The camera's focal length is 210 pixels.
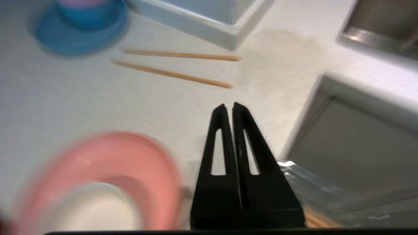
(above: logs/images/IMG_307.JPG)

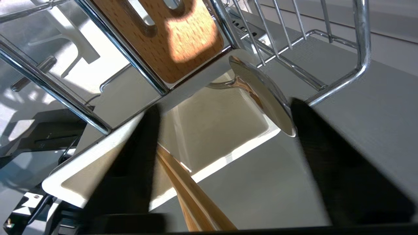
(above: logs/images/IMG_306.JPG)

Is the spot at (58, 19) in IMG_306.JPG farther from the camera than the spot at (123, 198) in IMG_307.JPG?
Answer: yes
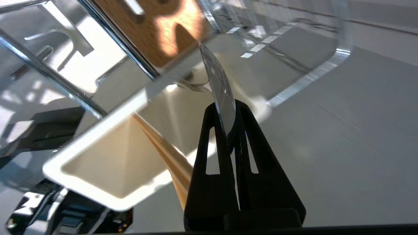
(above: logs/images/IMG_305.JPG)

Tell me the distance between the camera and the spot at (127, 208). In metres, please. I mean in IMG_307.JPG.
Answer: 0.272 m
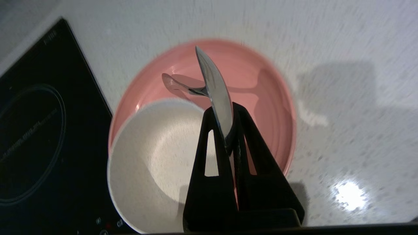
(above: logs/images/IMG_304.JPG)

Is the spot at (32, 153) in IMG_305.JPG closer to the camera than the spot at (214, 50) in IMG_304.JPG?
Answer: no
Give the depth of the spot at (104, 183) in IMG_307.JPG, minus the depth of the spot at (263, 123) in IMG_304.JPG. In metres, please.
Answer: 0.072 m
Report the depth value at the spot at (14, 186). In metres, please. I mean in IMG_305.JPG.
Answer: 0.566 m
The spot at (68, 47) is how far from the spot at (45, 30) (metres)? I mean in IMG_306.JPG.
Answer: 0.065 m
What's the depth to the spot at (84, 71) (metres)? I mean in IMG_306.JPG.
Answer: 0.678 m
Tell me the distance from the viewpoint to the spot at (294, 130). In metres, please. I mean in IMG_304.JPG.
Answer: 0.185 m
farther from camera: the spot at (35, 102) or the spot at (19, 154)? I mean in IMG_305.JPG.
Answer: the spot at (35, 102)
